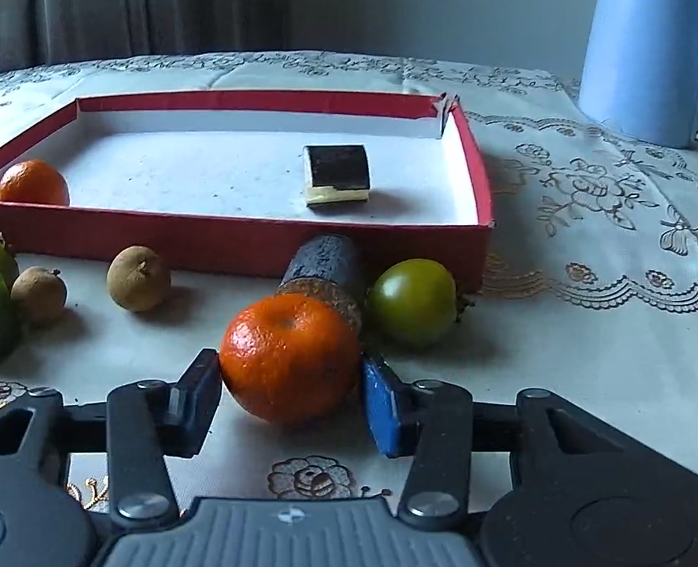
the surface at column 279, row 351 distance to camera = 12.7 cm
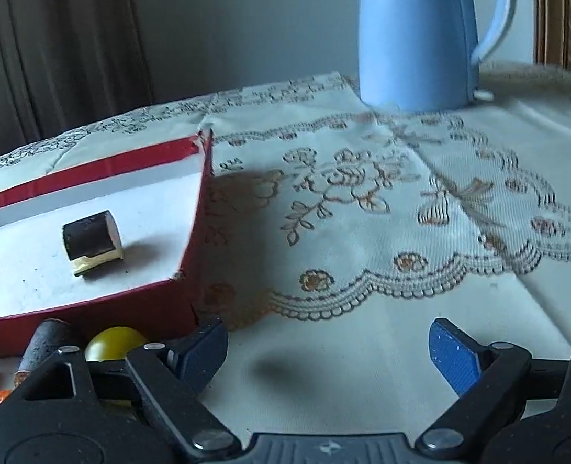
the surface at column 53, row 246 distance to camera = 27.8 cm
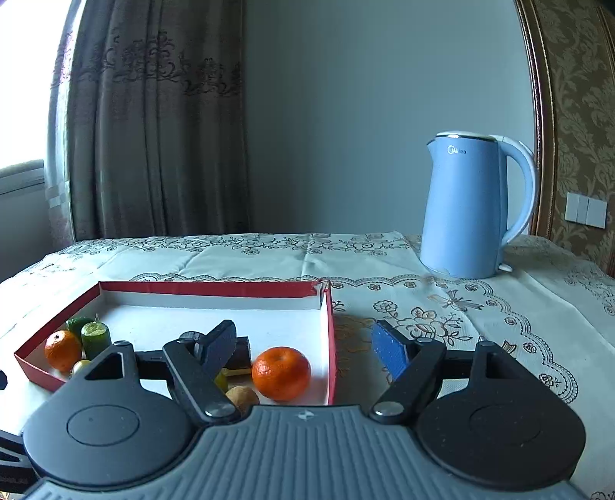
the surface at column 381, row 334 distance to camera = 12.3 cm
